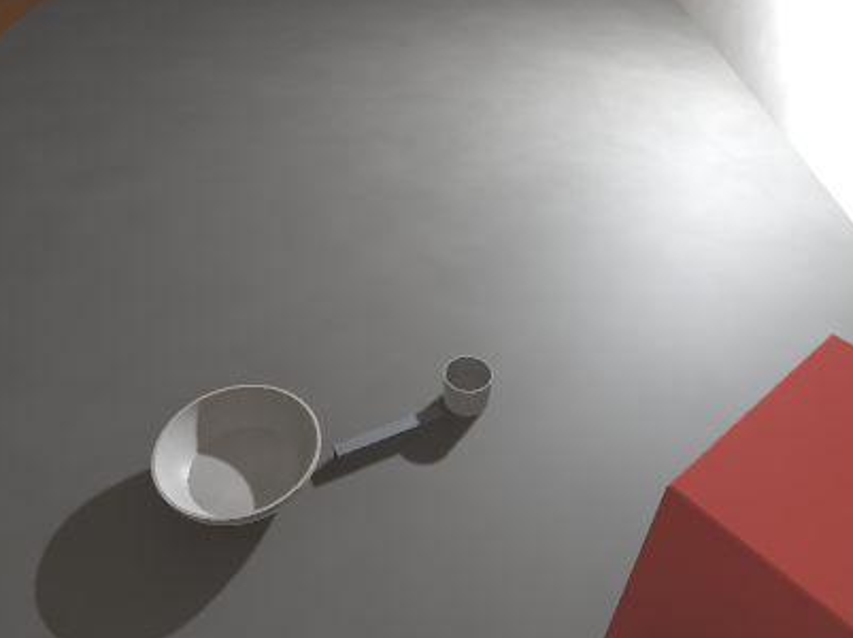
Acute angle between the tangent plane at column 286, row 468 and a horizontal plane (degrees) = 1
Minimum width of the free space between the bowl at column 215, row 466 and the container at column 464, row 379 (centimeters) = 8
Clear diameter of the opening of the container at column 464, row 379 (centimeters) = 3
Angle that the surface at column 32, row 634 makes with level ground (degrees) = 0
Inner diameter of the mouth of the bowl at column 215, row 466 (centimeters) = 8
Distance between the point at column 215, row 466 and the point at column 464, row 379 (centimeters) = 16
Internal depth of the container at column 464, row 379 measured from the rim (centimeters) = 2
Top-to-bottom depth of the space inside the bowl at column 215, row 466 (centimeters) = 2
